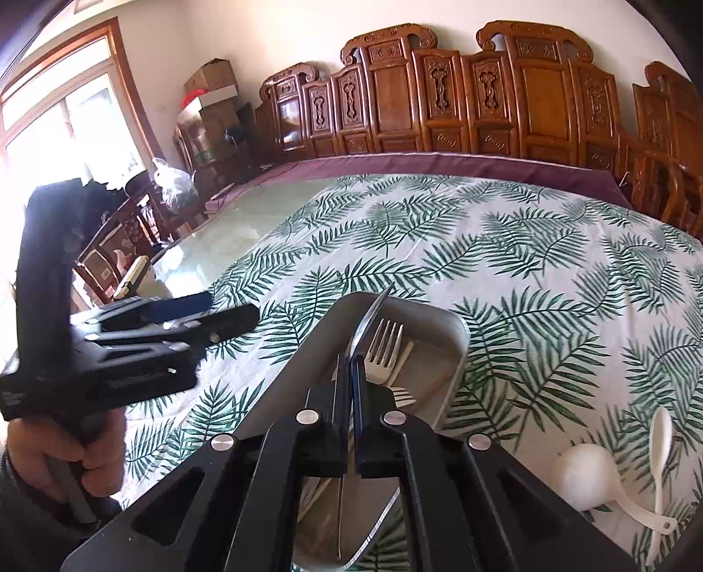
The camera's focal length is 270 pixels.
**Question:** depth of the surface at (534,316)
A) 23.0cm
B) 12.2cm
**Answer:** A)

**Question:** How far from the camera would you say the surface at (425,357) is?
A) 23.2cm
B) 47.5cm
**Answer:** A)

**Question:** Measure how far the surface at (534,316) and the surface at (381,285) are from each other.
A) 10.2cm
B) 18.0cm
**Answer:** B)

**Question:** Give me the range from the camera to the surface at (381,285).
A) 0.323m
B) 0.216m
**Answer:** A)

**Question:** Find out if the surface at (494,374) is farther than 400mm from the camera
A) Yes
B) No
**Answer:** B)

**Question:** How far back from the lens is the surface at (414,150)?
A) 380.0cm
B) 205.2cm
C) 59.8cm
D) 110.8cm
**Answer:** D)

